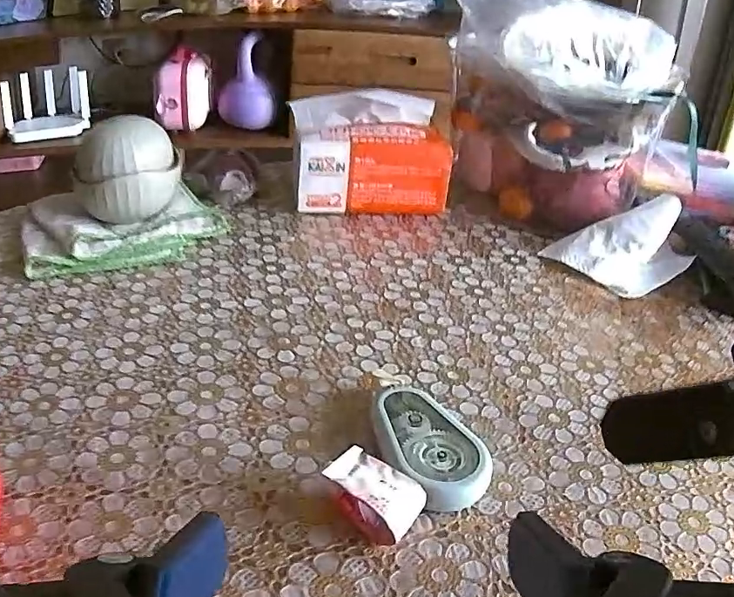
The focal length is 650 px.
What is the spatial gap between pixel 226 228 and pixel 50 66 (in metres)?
1.457

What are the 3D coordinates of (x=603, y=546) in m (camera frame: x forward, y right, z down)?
(0.286, 0.116, 0.118)

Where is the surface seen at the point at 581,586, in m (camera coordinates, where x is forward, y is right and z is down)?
(0.095, 0.035, 0.046)

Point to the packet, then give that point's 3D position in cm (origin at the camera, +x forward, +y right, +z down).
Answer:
(373,491), at (27.6, 0.3, 8.4)

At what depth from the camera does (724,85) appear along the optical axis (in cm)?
147.1

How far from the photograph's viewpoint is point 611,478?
1.068 feet

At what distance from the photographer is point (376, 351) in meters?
0.406

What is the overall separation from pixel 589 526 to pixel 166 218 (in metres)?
0.390

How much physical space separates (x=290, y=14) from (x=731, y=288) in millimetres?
1393

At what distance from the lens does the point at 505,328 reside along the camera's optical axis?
1.435ft

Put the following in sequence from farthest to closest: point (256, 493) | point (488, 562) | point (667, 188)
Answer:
point (667, 188)
point (256, 493)
point (488, 562)

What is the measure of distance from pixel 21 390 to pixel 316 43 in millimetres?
1367

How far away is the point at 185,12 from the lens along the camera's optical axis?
5.001 feet

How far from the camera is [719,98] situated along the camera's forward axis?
149.6 cm

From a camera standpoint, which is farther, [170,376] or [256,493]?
[170,376]

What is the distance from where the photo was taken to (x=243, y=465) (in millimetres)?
316

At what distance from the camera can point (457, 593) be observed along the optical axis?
261 millimetres

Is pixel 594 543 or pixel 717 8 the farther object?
pixel 717 8
